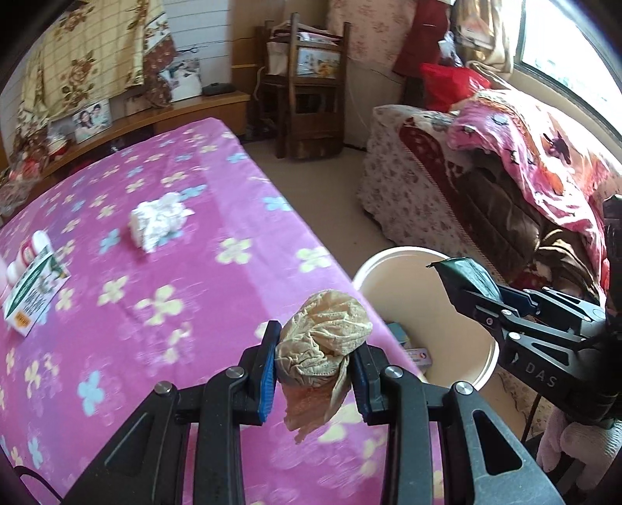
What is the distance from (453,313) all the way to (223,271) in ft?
1.319

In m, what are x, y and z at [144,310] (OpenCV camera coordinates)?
(-0.153, 0.041, 0.178)

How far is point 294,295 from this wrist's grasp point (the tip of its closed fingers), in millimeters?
78

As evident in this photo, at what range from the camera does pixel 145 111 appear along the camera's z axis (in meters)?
0.929

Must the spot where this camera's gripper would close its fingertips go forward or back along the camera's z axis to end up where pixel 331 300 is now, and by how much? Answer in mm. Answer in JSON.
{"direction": "back", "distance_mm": 25}

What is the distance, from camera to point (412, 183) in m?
0.666

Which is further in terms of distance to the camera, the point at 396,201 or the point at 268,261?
the point at 396,201

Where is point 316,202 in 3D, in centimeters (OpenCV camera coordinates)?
(2.6, -28.4, 103.5)

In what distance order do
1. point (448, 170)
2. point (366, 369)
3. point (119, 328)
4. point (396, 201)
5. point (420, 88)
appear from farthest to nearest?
point (420, 88)
point (396, 201)
point (448, 170)
point (119, 328)
point (366, 369)

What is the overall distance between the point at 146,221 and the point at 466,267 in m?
0.309

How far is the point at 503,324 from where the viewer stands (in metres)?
0.100

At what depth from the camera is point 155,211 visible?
0.229 m

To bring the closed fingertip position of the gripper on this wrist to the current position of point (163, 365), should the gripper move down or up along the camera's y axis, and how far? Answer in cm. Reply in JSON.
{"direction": "down", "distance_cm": 4.3}

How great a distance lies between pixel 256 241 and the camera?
0.805 feet

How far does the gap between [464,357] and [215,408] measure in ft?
1.445

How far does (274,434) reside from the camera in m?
0.132

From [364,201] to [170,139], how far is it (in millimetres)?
761

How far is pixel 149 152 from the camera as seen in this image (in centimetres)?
40.7

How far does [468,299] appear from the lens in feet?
0.443

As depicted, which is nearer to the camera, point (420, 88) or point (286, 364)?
point (286, 364)

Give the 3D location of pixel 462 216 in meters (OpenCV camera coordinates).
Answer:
(0.384, -0.127, 0.506)

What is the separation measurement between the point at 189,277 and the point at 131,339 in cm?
8.3

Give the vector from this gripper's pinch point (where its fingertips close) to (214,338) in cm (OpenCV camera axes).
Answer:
(-7.7, 2.2, 4.3)

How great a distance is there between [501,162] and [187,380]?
26.33 inches

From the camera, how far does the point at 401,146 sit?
2.102ft

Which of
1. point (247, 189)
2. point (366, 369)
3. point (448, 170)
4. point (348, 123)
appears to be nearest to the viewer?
point (366, 369)

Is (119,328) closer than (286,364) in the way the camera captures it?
No
